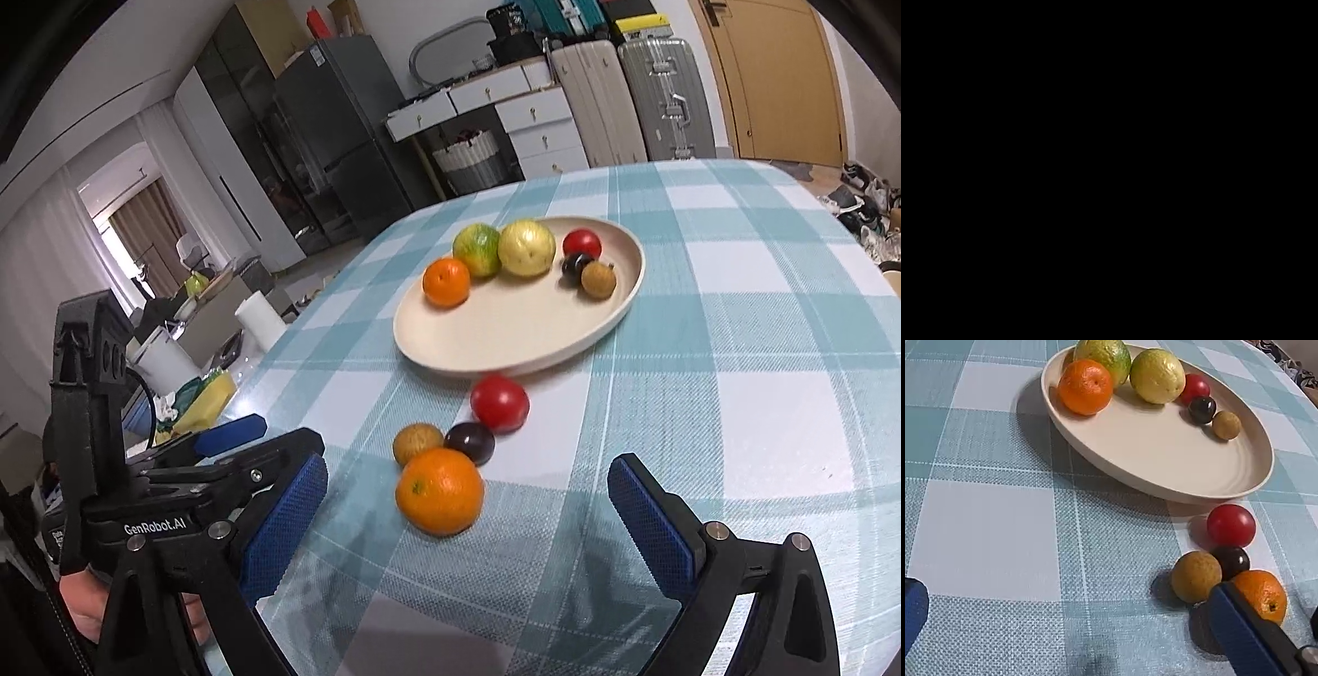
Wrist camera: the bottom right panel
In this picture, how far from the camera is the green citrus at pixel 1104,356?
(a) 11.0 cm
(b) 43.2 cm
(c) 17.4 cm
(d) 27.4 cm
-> d
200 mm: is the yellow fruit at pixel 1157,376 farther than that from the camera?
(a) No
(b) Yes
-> b
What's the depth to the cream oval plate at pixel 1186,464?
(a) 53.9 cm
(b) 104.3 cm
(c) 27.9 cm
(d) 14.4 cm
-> c
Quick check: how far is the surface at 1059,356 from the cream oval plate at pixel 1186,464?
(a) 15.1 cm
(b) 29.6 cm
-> a
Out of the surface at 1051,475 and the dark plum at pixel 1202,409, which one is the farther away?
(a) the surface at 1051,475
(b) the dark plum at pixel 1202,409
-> b
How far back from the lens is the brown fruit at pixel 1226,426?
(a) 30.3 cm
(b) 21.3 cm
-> a
